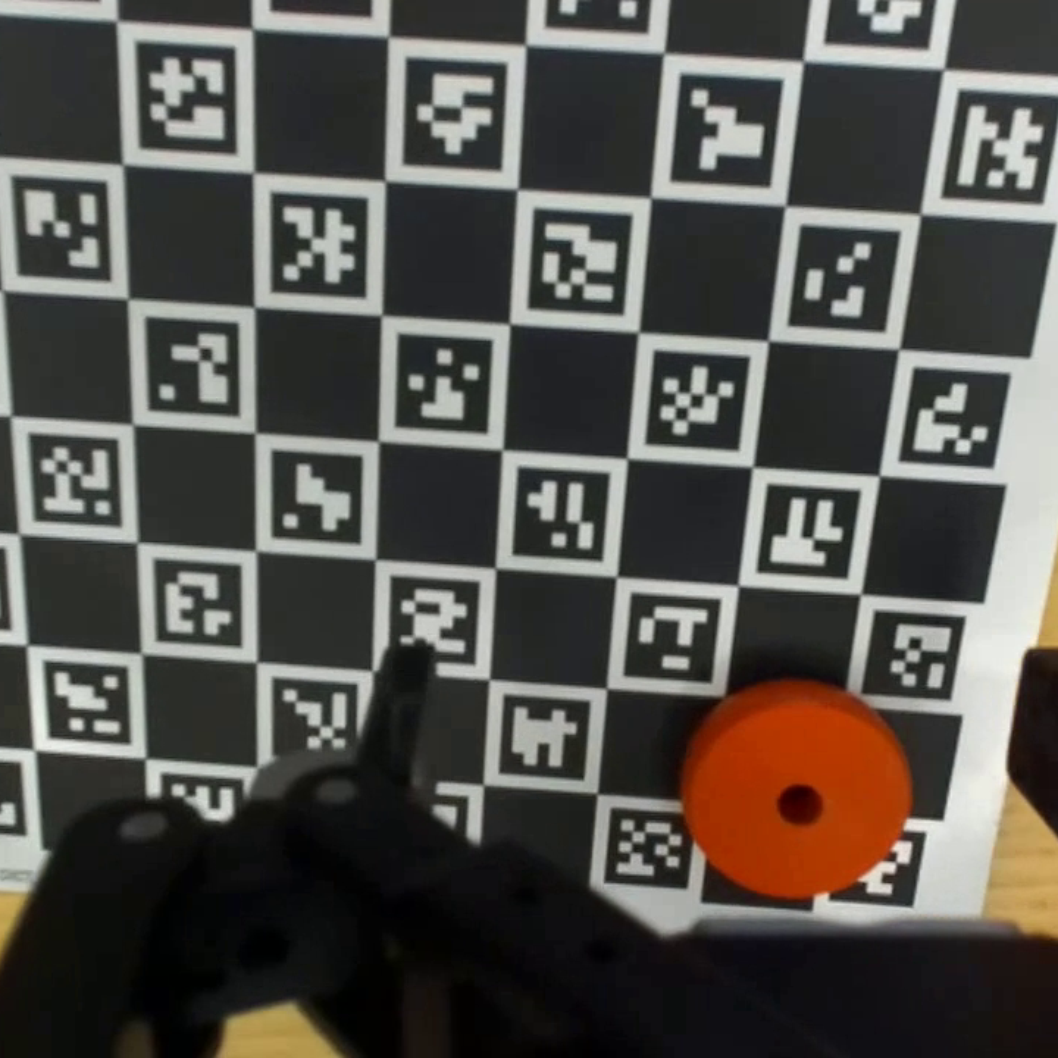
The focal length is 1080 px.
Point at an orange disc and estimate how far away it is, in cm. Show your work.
Position in the image: (795, 736)
Opposite edges: (679, 789), (911, 789)
Size in the image = 911 - 679 = 232 px
Physical size ~ 3.8 cm
Depth = focal length * physical size / size in the image = 1080 * 3.8 / 232 = 17.7 cm
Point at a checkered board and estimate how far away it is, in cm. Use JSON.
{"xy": [450, 252], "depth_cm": 16.5}
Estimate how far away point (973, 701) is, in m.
0.181
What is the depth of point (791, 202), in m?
0.160
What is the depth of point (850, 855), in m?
0.179
